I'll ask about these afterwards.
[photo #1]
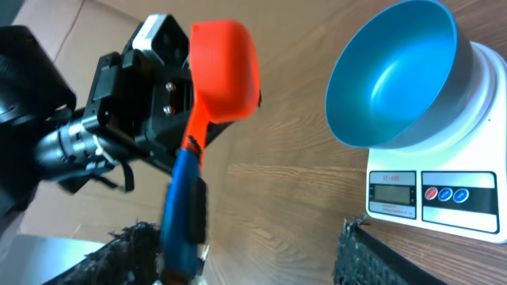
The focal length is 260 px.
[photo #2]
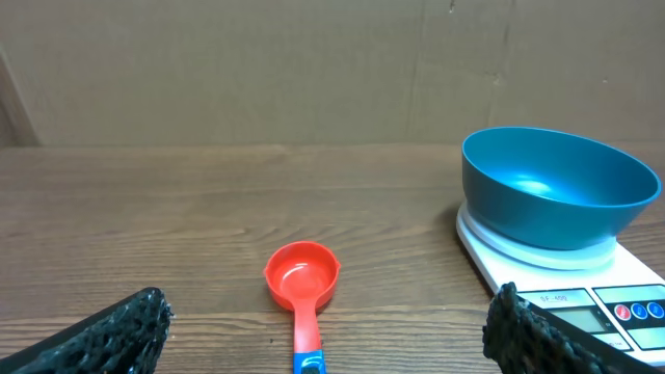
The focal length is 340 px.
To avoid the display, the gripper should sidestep left.
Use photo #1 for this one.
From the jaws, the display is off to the right as seen in the photo.
